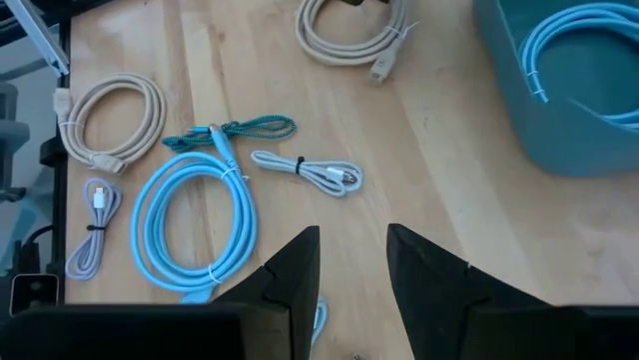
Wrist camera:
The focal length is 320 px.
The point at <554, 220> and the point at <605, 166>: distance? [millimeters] approximately 57 mm
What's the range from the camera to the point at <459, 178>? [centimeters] approximately 30.7 cm
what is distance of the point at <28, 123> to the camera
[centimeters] approximately 45.4 cm
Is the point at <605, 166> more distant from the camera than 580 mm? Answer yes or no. no
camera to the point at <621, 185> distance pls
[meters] approximately 0.276 m
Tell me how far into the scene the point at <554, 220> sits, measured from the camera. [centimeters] approximately 27.9 cm
